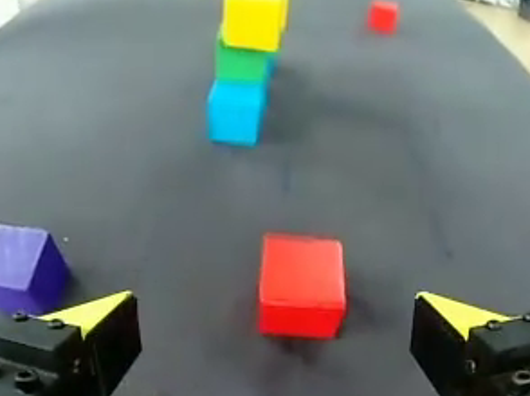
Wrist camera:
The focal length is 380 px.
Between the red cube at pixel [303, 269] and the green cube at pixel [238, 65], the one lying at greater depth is the green cube.
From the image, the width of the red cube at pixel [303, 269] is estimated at 1 inch.
